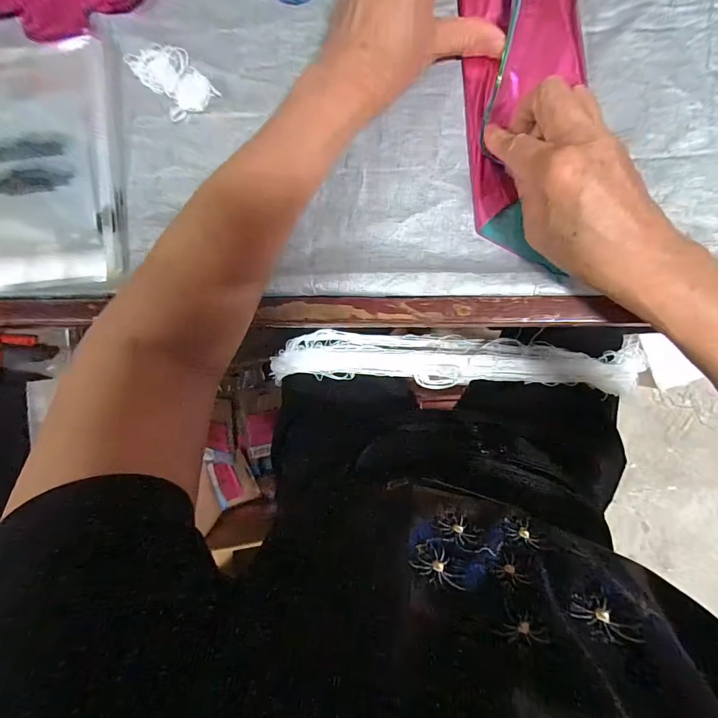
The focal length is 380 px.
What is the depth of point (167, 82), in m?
0.306
